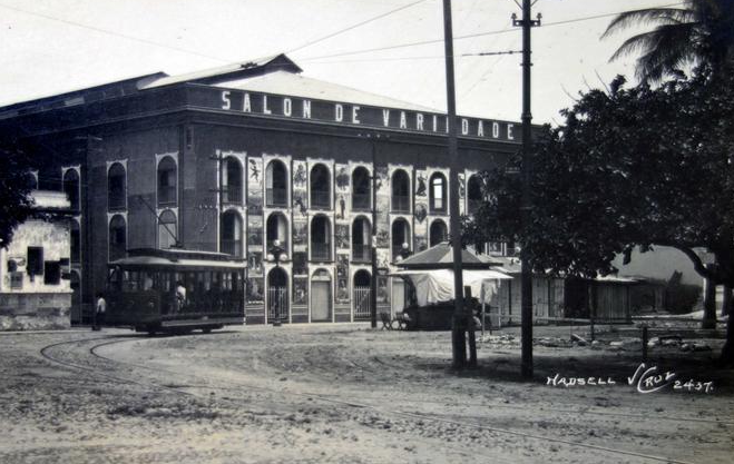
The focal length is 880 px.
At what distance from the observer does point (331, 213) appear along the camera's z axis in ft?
145

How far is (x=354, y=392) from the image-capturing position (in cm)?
1361

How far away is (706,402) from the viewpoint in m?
12.2

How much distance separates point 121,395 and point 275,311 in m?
29.0

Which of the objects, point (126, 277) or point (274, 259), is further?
point (274, 259)

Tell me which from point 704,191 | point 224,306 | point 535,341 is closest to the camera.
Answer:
point 704,191

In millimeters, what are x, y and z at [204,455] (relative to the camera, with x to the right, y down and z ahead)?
(-1504, 2070, 8037)

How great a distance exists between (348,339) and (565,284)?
12.0 meters

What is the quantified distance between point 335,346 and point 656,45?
12271 mm

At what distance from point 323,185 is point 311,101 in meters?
4.23

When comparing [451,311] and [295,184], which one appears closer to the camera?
[451,311]

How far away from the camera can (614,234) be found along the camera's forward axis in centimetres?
1479

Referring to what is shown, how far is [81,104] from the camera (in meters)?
39.8

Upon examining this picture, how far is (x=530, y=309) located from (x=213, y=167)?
89.5 feet

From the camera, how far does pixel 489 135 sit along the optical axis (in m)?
48.8

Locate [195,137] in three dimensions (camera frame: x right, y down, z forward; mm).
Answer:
(-7775, -4290, 39642)

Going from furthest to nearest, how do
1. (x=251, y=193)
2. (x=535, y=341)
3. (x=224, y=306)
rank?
(x=251, y=193) > (x=224, y=306) > (x=535, y=341)

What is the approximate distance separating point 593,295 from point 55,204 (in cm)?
2164

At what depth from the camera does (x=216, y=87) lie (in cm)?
3982

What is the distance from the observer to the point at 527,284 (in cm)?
1481

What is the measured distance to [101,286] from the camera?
134 feet

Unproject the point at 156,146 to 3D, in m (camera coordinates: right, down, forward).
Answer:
(-9.71, -3.95, 40.30)
